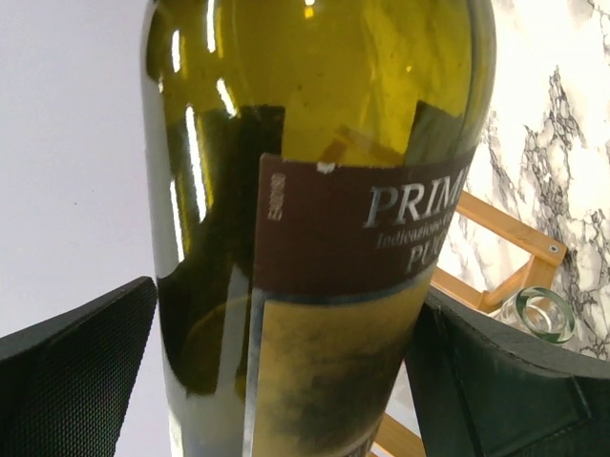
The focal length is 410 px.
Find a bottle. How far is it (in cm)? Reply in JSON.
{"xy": [316, 97], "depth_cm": 6.4}
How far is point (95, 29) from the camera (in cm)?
61.3
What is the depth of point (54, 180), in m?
0.60
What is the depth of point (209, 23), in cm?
6.5
